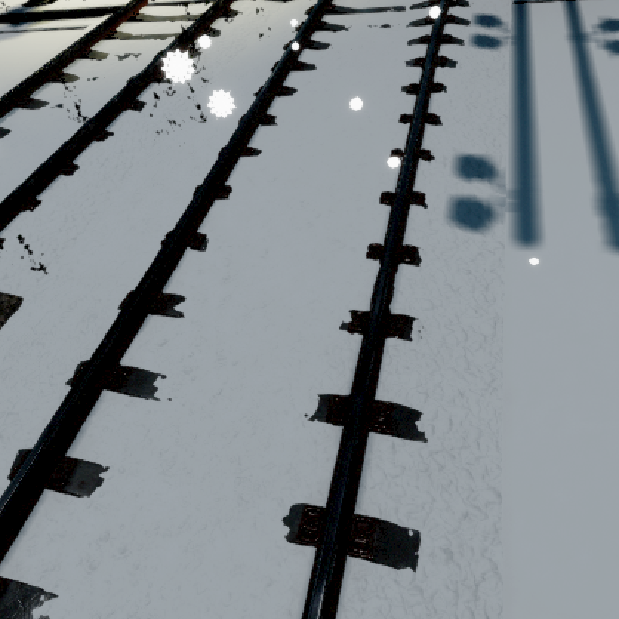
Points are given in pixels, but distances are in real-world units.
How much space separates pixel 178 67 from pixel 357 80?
488cm

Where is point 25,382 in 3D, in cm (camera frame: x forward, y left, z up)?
(383, 234, -61)

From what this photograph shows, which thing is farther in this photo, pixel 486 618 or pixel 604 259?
pixel 604 259

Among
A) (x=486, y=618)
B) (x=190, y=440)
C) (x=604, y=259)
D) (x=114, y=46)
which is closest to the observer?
(x=486, y=618)

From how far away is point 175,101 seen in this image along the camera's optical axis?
7.37m

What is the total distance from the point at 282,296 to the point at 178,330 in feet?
3.09

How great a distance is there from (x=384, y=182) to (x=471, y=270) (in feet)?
4.86

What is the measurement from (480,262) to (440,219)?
63 centimetres

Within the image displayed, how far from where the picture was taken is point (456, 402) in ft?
10.9

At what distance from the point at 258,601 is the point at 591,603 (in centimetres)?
183

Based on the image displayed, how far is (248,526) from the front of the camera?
2.82 metres

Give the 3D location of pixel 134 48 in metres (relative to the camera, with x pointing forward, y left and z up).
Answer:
(9.06, 3.23, 4.76)

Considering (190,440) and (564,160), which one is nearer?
(190,440)

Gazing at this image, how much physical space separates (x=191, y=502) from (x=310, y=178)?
373cm

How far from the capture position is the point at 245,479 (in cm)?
304

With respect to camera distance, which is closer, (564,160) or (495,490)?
(495,490)

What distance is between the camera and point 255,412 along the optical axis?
3373 mm

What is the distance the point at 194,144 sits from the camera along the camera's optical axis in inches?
248

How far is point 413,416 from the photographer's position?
3239mm

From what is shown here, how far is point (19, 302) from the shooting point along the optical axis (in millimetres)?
4797

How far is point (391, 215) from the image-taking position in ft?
14.7

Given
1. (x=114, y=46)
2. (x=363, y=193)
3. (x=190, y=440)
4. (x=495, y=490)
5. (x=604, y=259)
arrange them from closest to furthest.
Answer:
(x=495, y=490)
(x=190, y=440)
(x=604, y=259)
(x=363, y=193)
(x=114, y=46)

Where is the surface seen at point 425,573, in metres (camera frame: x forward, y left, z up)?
(2.59, -0.66, -1.51)
